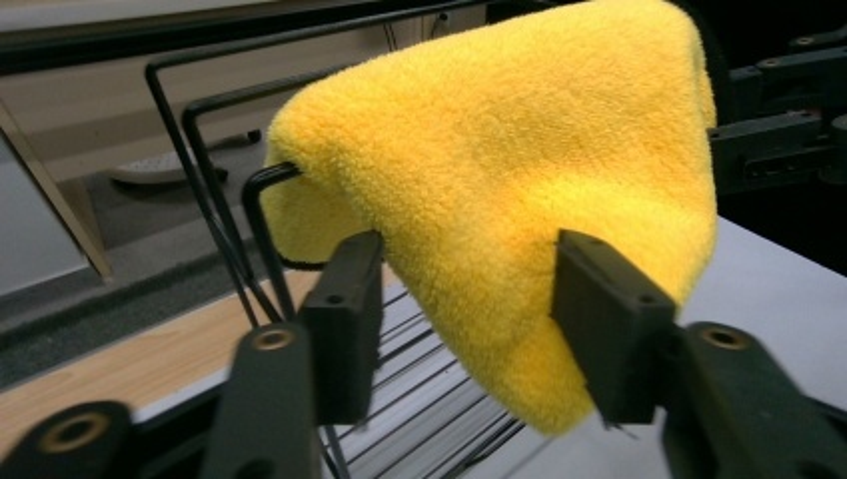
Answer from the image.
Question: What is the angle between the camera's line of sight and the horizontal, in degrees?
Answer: 35 degrees

